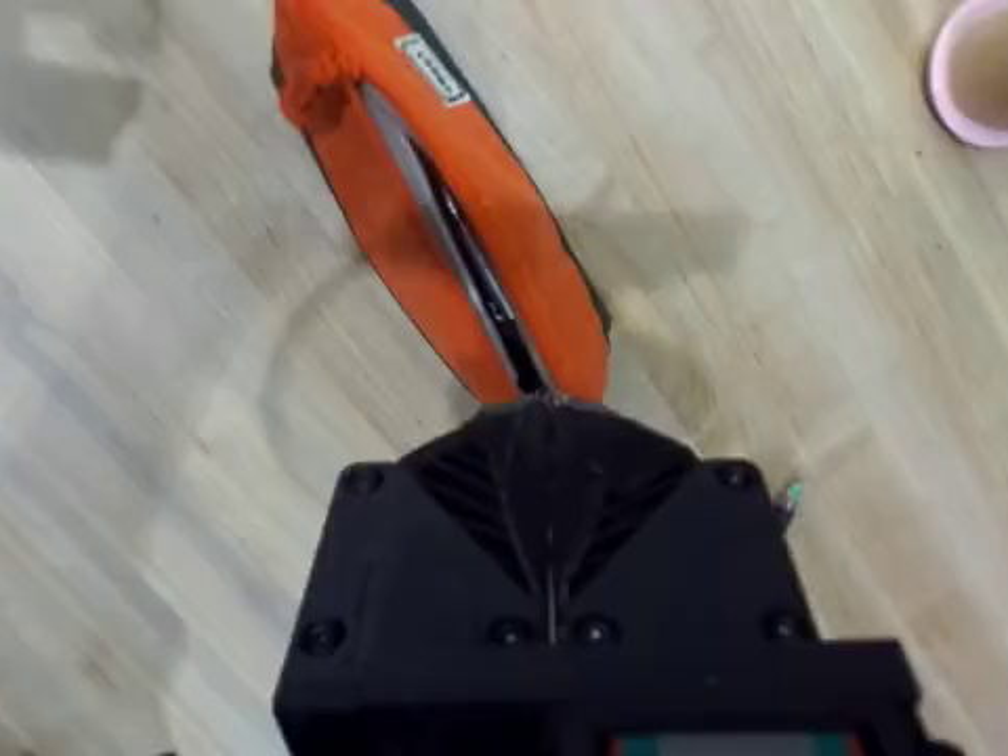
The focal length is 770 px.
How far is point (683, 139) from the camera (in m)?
0.405
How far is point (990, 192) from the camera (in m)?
0.433
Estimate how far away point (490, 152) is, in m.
0.336
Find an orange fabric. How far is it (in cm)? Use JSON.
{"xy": [337, 34], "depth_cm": 29.0}
